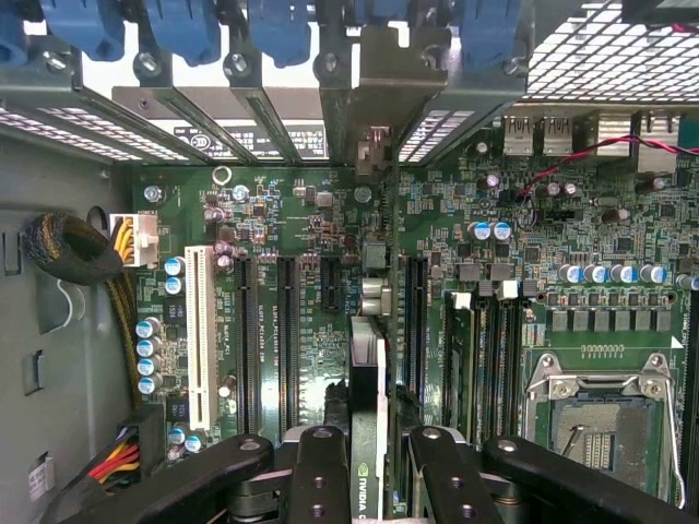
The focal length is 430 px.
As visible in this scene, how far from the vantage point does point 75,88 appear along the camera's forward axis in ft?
0.319

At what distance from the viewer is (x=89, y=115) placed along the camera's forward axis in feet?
0.383

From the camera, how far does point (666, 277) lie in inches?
8.34

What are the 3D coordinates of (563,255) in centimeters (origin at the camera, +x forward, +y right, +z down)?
(21.0, 10.5, -0.5)

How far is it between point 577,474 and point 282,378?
149 mm

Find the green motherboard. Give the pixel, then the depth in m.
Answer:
(306, 219), 0.207 m

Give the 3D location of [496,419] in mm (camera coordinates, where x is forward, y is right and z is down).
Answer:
(214, 74, 77)

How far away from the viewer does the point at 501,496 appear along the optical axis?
0.300ft

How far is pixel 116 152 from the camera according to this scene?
172 millimetres

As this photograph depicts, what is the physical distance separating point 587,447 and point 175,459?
20.5cm

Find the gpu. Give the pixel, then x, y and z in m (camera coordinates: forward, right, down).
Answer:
(367,404), at (0.127, 0.006, 0.041)

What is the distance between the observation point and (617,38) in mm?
112

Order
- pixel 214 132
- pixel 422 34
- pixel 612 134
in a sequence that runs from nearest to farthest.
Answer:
pixel 422 34 < pixel 214 132 < pixel 612 134

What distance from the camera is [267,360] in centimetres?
21.1

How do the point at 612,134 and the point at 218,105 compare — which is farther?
the point at 612,134

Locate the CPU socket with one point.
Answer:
(595, 427)

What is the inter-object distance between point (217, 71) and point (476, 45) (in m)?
0.057

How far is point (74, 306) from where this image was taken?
0.542ft

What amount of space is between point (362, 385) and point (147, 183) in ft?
0.480

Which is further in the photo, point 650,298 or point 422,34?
point 650,298
